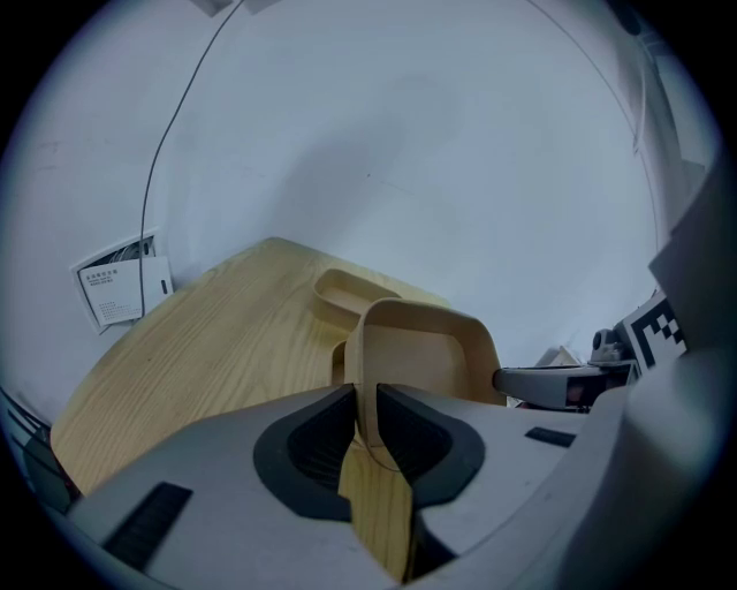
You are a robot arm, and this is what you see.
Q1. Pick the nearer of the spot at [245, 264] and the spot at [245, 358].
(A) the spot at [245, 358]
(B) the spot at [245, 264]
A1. A

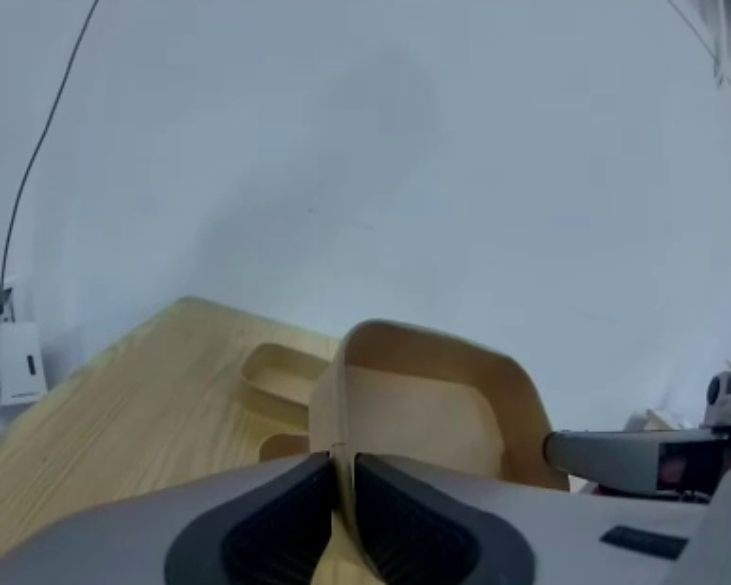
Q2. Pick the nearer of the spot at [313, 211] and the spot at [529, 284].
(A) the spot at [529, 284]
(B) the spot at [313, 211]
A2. B

